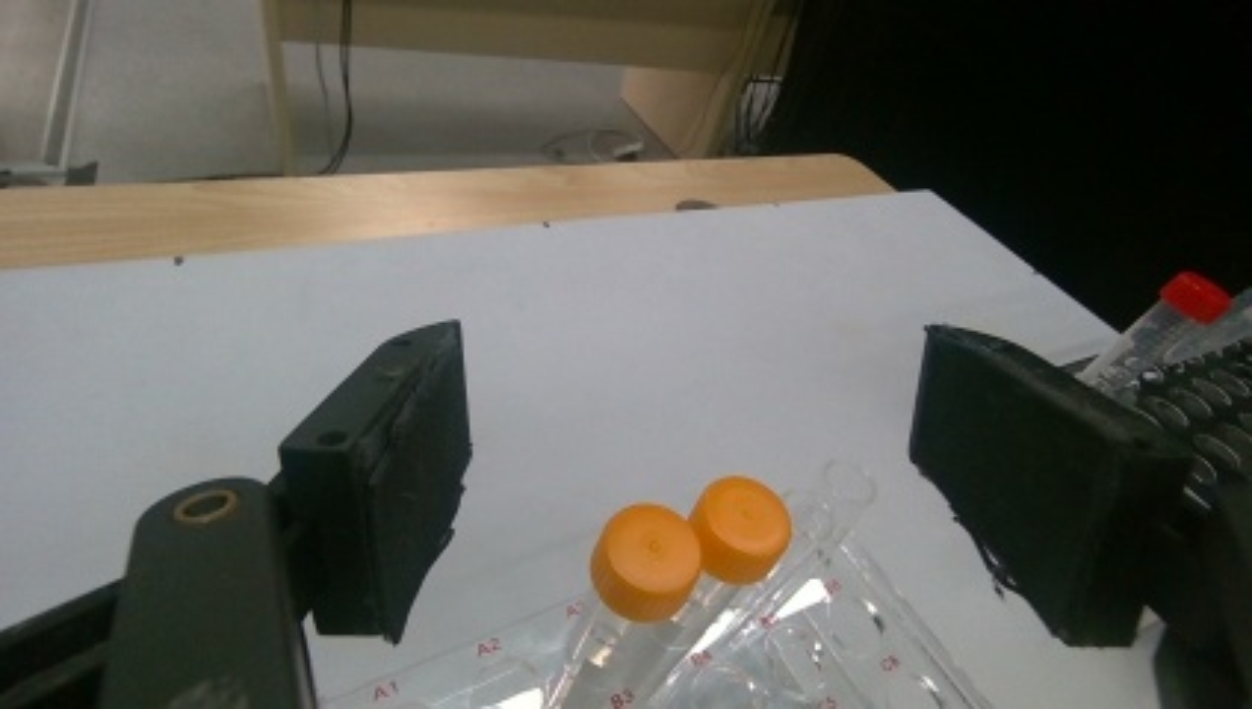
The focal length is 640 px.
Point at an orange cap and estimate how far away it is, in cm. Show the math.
Location: (645, 556)
Endpoints: (645, 506), (645, 621)
Span in pixels = 621 - 506 = 115 px
True span ~ 2.2 cm
Distance from the camera = focal length * true span / span in pixels = 640 * 2.2 / 115 = 12.2 cm
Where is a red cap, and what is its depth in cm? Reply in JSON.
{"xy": [1194, 293], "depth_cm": 25.6}
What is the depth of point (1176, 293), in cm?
25.9
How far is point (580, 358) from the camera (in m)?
0.334
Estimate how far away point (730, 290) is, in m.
0.411
